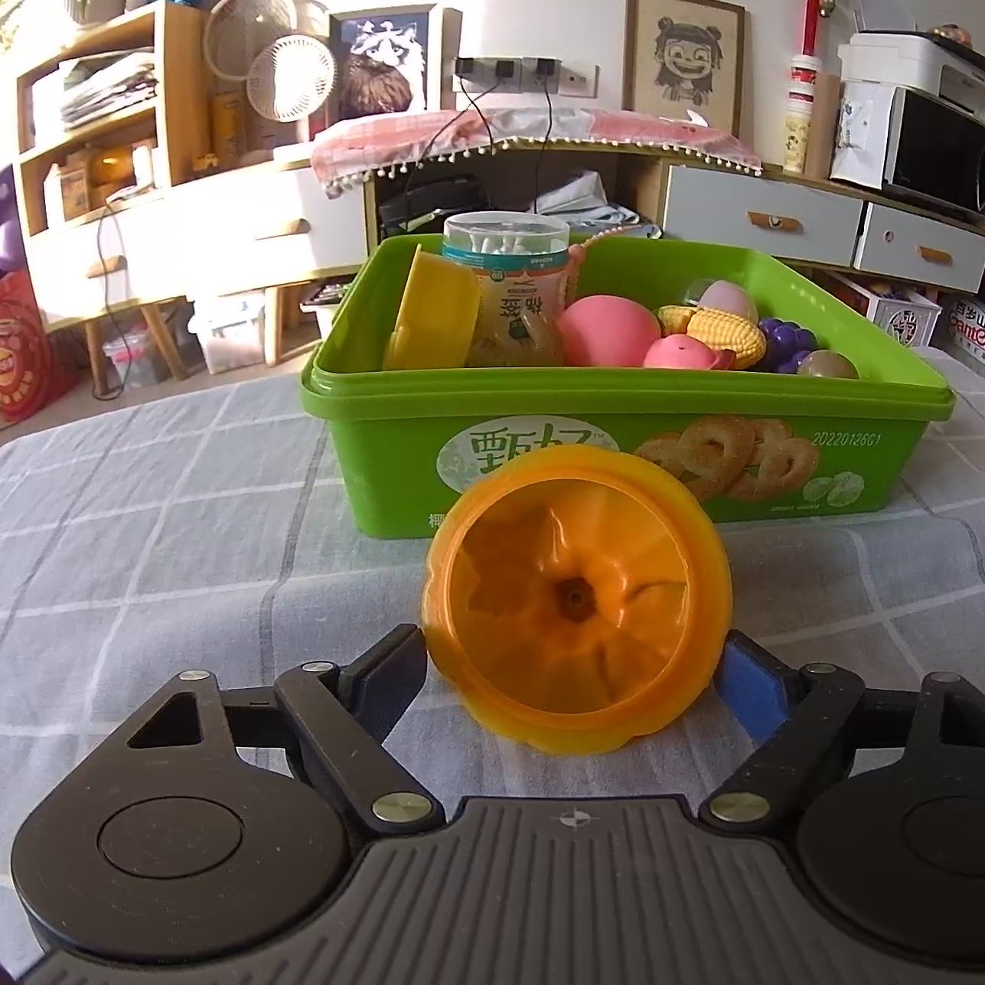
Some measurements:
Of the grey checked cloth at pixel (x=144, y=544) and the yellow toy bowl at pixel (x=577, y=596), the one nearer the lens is the yellow toy bowl.
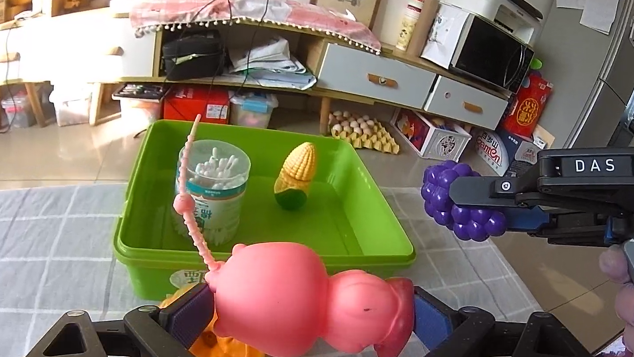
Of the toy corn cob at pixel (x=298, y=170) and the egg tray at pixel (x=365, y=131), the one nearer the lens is the toy corn cob.
